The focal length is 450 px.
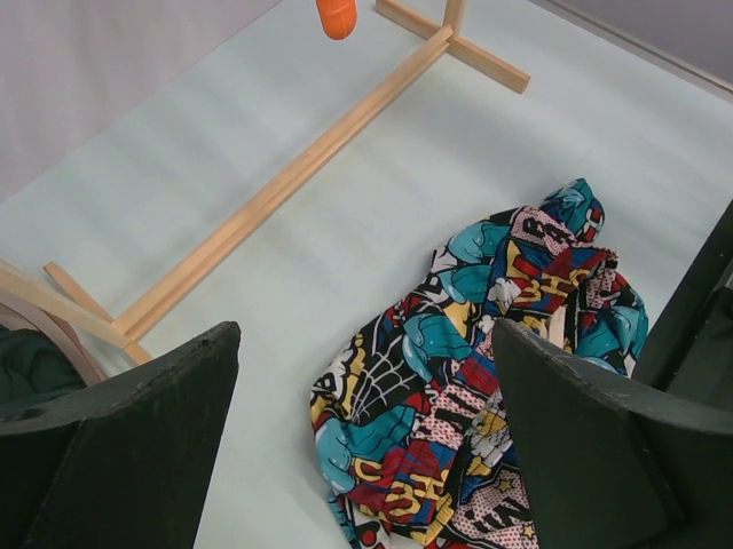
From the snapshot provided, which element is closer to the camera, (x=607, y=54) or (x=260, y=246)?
(x=260, y=246)

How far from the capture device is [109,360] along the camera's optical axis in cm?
47.4

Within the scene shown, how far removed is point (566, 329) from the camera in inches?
17.12

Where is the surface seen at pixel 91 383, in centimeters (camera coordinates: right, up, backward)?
(-23.1, -9.2, -37.2)

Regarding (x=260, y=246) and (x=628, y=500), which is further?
(x=260, y=246)

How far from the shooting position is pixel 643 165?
57.5 centimetres

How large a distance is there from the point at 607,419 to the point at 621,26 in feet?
2.85

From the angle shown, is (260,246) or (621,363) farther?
(260,246)

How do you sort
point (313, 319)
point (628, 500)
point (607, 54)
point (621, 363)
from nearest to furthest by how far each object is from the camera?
point (628, 500)
point (621, 363)
point (313, 319)
point (607, 54)

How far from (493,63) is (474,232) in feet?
0.94

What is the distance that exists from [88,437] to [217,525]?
1.362 feet

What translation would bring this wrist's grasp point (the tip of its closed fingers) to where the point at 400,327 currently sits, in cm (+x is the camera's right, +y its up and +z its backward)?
(3.7, -3.8, -31.9)

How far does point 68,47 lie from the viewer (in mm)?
514

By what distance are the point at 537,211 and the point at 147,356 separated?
1.485 feet

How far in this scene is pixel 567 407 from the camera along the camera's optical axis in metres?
0.09

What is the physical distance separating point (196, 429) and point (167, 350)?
1.355 feet

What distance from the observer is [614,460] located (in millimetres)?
75

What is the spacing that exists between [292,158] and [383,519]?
43.4 centimetres

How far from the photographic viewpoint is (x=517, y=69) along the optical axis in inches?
24.36

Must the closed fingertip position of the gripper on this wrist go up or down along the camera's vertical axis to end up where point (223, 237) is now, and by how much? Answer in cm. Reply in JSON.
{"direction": "up", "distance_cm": 6.0}

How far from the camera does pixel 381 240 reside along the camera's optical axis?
1.755 ft

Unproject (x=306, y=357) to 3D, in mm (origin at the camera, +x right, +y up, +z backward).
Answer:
(-65, -89, -479)

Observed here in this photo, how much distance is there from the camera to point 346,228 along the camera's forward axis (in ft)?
1.78

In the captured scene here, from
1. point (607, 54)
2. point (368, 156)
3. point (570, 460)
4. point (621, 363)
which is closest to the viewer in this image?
point (570, 460)

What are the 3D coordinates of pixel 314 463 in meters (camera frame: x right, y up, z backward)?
(-0.051, -0.186, -0.435)

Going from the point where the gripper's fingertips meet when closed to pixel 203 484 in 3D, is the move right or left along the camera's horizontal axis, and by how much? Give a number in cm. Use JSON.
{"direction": "left", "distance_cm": 4.1}

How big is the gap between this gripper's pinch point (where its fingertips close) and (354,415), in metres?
0.30
